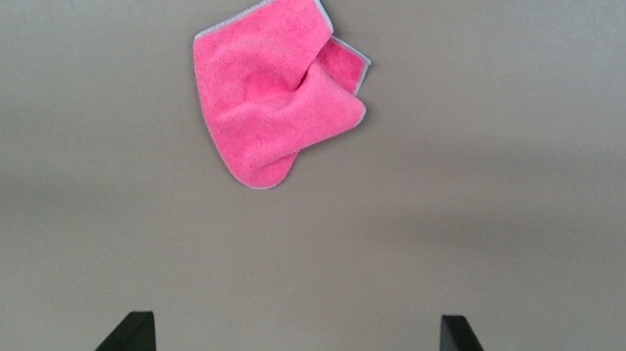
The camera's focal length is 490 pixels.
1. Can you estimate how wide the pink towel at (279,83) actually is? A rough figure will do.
about 17 cm
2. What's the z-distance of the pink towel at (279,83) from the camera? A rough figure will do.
about 54 cm
